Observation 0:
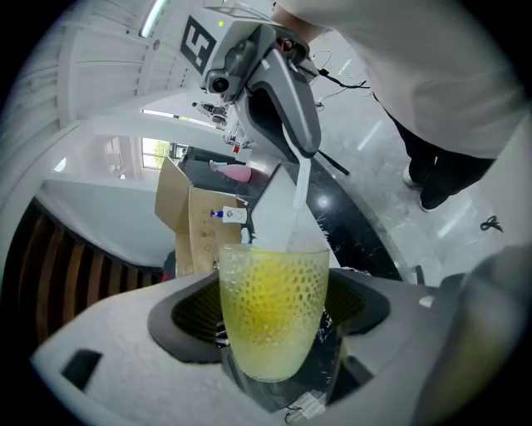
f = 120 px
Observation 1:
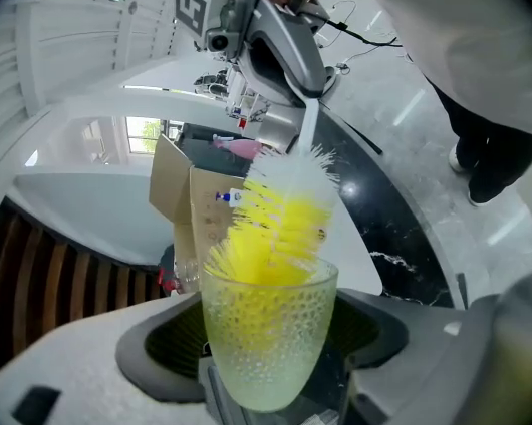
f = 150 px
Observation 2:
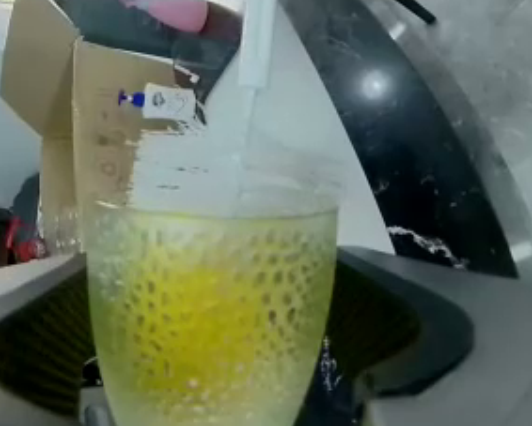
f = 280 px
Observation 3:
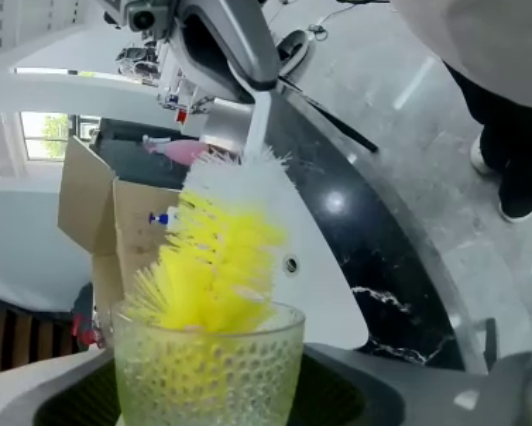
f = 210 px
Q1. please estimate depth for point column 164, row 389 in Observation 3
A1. It's about 53 mm away.

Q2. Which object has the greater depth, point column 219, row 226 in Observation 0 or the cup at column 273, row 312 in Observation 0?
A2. Point column 219, row 226 in Observation 0.

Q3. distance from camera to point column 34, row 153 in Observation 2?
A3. 1134 mm.

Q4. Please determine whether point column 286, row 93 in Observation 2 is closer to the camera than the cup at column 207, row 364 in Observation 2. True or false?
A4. False.

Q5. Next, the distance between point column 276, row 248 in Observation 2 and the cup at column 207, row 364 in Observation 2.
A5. The distance is about 41 mm.

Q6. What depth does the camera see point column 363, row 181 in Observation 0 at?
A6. I'd say 903 mm.

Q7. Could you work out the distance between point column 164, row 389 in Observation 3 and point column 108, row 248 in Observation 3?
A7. roughly 1099 mm

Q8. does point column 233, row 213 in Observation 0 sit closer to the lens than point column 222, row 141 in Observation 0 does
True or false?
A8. True.

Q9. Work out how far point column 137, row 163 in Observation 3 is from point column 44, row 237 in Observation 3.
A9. Somewhere around 756 mm.

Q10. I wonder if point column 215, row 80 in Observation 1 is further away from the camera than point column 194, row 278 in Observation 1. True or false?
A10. True.

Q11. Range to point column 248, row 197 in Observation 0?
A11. About 628 mm.

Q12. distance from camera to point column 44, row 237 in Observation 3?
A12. About 754 mm from the camera.

